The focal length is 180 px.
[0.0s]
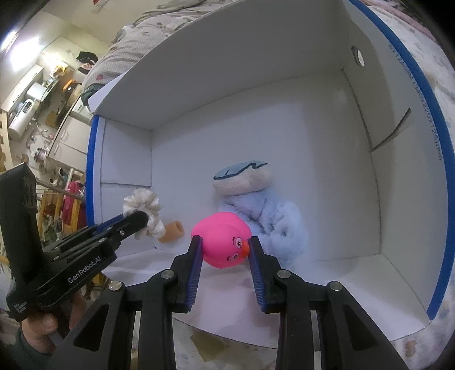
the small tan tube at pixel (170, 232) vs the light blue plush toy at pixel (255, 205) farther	the small tan tube
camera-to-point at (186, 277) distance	7.8 cm
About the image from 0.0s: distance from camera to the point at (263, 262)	9.0 cm
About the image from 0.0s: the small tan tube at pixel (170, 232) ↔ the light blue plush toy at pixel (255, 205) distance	14.5 cm
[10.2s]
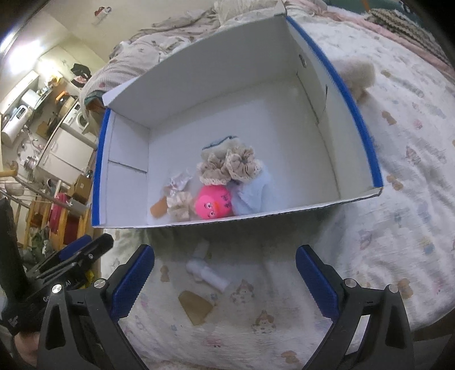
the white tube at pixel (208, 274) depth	19.9 cm
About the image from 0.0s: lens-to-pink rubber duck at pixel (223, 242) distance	11.2 cm
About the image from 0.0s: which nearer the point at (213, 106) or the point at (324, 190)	the point at (324, 190)
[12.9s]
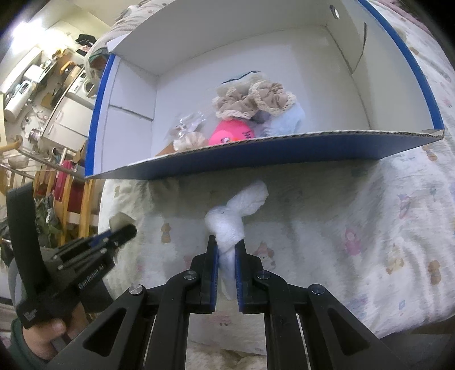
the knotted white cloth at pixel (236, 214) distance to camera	13.2 cm
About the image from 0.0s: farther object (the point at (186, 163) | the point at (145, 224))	the point at (186, 163)
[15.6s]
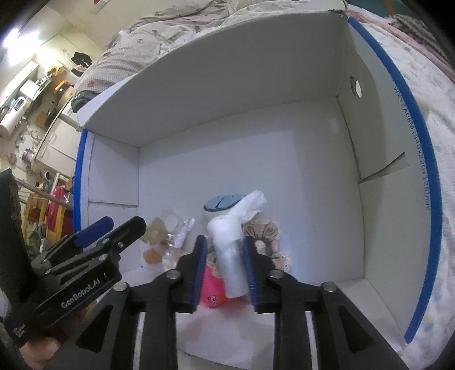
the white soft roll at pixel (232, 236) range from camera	12.5 cm
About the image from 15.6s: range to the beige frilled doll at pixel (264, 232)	14.4 cm
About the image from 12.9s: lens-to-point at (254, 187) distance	14.7 cm
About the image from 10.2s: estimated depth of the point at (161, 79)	22.2 cm
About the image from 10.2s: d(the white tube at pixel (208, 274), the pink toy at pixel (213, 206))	8.5 cm
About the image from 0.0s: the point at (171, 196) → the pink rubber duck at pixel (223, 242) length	17.2 cm
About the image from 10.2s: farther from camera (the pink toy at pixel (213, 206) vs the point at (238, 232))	the point at (238, 232)
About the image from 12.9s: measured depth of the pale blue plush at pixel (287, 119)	12.7 cm
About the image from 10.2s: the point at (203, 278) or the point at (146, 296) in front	the point at (203, 278)
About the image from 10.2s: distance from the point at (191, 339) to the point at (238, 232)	17.6 cm
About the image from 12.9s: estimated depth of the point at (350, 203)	13.8 cm
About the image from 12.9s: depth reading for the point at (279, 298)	6.2 cm
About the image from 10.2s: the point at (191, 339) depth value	18.8 cm
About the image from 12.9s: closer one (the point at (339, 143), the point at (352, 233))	the point at (339, 143)
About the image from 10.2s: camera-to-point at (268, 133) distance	23.7 cm
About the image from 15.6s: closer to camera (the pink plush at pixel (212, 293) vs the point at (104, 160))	the pink plush at pixel (212, 293)
